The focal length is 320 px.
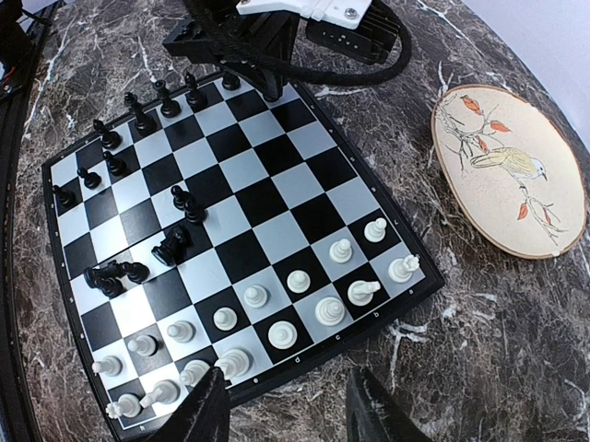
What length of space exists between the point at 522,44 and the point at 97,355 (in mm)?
661

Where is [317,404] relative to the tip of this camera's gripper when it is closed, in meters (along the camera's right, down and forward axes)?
(0.022, 0.081, 0.109)

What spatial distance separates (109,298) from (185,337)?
72 millimetres

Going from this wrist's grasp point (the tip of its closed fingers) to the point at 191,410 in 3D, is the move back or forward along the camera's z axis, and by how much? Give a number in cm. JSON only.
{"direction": "back", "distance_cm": 2.7}

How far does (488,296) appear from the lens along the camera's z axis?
0.227m

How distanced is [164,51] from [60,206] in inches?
8.98

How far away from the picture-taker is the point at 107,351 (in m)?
0.199

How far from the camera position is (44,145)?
290 mm

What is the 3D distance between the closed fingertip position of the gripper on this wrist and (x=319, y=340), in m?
0.116

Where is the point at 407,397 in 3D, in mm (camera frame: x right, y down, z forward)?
(91, 133, 202)

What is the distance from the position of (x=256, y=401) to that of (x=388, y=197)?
0.186 meters

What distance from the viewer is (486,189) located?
0.827ft

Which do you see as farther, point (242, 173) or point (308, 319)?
point (242, 173)

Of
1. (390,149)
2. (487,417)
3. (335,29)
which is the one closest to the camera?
(335,29)

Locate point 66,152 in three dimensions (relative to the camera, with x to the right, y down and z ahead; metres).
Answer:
(-0.224, -0.071, 0.264)

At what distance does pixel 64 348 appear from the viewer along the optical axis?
0.212 m

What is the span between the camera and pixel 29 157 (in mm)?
284

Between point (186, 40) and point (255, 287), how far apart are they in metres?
0.175

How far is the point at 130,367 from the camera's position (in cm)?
19.5

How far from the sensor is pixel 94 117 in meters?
0.300

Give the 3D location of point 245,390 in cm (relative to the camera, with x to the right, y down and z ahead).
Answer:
(-2.7, 11.4, 19.2)

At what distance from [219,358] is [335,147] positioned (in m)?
0.188

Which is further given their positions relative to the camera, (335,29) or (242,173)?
(242,173)

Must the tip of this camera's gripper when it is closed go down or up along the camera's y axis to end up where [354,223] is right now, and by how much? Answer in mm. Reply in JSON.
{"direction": "up", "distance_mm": 51}

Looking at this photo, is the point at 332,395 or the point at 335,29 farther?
the point at 332,395

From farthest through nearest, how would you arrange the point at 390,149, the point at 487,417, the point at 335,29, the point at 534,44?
the point at 534,44 > the point at 390,149 > the point at 487,417 > the point at 335,29

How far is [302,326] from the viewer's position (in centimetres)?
20.8
